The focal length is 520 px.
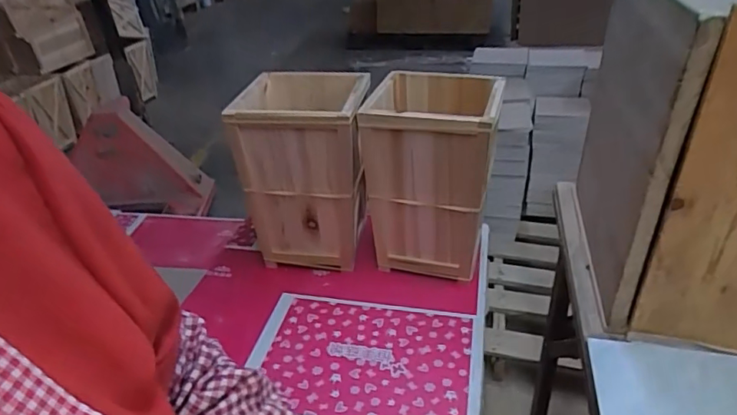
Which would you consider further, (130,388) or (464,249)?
(464,249)

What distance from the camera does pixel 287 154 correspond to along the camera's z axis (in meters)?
0.991

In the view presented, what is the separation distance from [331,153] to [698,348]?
2.132 feet

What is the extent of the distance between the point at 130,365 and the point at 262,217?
90.1 centimetres

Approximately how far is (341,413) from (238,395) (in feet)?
1.681

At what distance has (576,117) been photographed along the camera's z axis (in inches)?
68.99

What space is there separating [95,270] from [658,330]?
0.590m

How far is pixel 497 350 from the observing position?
4.480ft

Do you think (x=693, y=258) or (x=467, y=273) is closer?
(x=693, y=258)

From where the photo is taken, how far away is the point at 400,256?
111.6cm

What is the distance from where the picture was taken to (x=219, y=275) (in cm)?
117.7

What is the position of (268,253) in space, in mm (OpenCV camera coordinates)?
(-225, 104, 1163)

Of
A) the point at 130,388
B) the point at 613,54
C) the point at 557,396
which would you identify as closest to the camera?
the point at 130,388

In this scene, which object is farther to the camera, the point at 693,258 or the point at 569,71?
the point at 569,71

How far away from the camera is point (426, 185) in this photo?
99.9cm

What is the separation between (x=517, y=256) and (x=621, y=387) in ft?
3.950

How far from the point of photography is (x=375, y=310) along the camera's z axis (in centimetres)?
104.5

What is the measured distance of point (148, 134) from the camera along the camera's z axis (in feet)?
7.009

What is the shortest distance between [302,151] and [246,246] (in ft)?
1.269

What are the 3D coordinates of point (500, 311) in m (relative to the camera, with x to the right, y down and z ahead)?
(0.387, 0.305, 1.523)

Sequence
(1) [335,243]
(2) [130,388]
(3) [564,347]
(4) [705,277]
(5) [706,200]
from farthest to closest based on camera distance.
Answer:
(1) [335,243] → (3) [564,347] → (4) [705,277] → (5) [706,200] → (2) [130,388]

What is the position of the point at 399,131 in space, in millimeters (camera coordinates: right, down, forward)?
(56, -138, 937)

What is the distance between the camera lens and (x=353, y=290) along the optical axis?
43.33 inches
